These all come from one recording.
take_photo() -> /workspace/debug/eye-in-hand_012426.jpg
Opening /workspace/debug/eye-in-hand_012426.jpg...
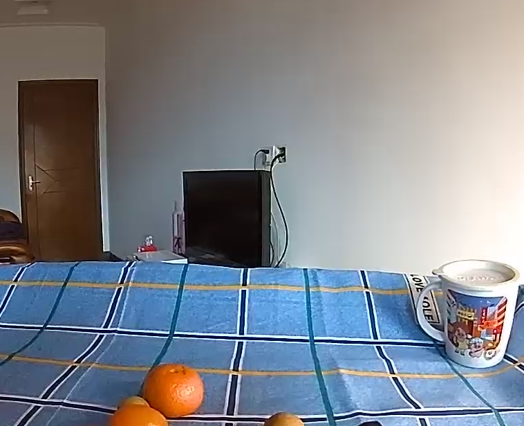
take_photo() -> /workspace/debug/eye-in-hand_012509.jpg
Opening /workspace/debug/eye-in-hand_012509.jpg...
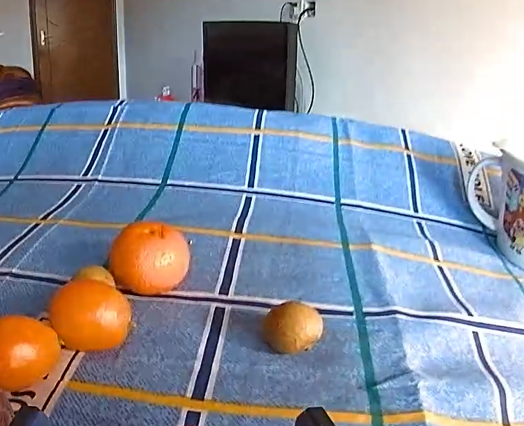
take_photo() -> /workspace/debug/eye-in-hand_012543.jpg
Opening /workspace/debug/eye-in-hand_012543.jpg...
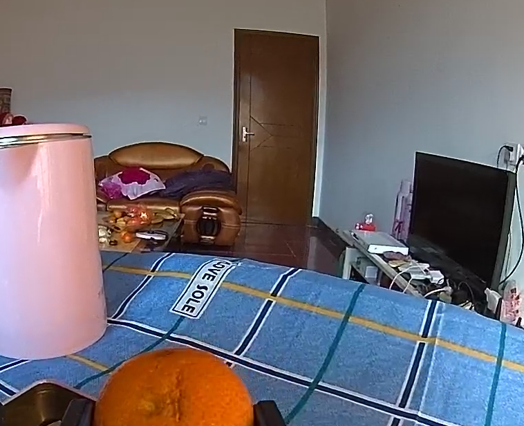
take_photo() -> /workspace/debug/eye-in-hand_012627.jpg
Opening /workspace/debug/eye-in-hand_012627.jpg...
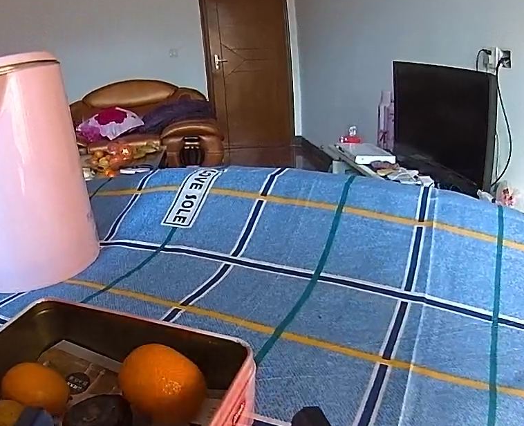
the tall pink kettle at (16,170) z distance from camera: 0.32 metres
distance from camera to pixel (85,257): 0.38 metres
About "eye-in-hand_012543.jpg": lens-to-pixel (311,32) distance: 4.28 metres
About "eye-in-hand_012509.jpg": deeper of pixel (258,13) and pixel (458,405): pixel (258,13)
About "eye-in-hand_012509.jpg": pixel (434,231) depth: 0.36 metres
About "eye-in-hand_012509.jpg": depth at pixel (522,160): 0.30 metres
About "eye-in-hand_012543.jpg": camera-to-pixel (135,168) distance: 3.58 metres
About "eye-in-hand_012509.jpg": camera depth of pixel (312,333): 0.19 metres
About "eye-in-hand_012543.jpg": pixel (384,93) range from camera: 2.92 metres
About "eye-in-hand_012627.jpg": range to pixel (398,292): 0.33 metres
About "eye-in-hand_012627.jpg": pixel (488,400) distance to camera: 0.22 metres
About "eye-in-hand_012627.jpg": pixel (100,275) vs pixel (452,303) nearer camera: pixel (452,303)
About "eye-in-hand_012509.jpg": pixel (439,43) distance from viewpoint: 1.16 metres
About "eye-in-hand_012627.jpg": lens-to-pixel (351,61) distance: 3.00 metres
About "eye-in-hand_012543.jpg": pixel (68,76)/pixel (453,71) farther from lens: pixel (68,76)
